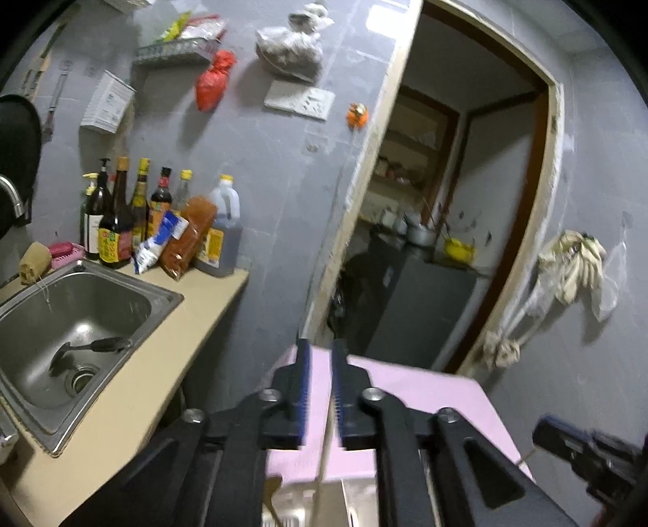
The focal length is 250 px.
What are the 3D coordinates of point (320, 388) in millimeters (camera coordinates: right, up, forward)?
(0, -166, 367)

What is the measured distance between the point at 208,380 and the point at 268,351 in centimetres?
30.2

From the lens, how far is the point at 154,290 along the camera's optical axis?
1.480ft

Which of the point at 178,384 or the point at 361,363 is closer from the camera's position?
the point at 178,384

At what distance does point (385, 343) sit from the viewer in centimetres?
124.3

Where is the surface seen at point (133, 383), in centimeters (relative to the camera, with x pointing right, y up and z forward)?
(-24.9, -13.5, 24.4)

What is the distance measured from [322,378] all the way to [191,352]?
8.54 inches

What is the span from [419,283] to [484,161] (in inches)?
40.40

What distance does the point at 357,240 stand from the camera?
196.9cm

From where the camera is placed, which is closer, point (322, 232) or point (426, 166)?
point (322, 232)

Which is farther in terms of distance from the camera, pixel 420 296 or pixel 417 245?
pixel 417 245

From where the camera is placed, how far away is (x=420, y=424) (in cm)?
6.8

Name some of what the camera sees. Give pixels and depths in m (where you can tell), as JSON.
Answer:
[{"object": "steel sink", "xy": [73, 320]}, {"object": "beige counter", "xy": [134, 397], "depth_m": 0.226}]

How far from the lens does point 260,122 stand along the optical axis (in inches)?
21.65

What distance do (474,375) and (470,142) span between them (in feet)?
5.371

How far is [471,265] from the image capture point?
125.5 cm

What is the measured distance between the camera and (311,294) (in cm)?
73.9

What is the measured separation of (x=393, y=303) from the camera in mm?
1150
